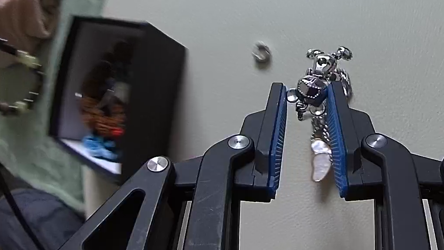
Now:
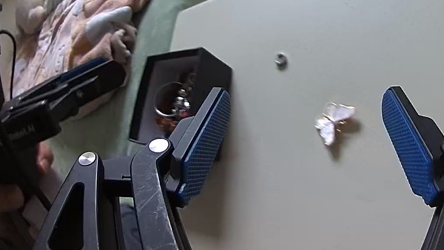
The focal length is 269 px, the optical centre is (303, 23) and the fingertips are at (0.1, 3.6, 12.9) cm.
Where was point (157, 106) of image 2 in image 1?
[81, 87]
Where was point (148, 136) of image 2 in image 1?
[73, 129]
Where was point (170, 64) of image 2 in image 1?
[104, 29]
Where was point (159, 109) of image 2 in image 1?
[83, 93]
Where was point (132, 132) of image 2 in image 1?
[52, 117]
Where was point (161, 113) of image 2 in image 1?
[85, 99]
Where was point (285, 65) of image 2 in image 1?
[267, 63]
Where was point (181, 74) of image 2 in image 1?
[117, 44]
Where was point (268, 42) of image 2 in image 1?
[246, 19]
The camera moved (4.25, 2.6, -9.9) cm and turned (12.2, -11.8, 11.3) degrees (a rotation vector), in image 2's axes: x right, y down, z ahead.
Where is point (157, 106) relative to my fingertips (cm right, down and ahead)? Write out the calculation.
In image 1: (81, 87)
Lens distortion: too large to triangulate
Depth ≈ 29.3 cm
Right of the camera ≈ -18.6 cm
Down from the camera ≈ 10.6 cm
Offset = (right, down, depth) - fingertips = (-18.6, 10.6, 29.3) - (0.1, 3.6, 12.9) = (-18.7, 7.0, 16.4) cm
Would the fingertips close on that exact spot? no
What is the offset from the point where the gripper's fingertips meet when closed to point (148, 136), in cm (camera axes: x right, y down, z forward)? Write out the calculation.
In image 1: (73, 129)
Lens distortion: too large to triangulate
Depth ≈ 26.6 cm
Right of the camera ≈ -18.9 cm
Down from the camera ≈ 13.7 cm
Offset = (right, down, depth) - fingertips = (-18.9, 13.7, 26.6) - (0.1, 3.6, 12.9) = (-19.0, 10.1, 13.7) cm
Would the fingertips close on that exact spot? no
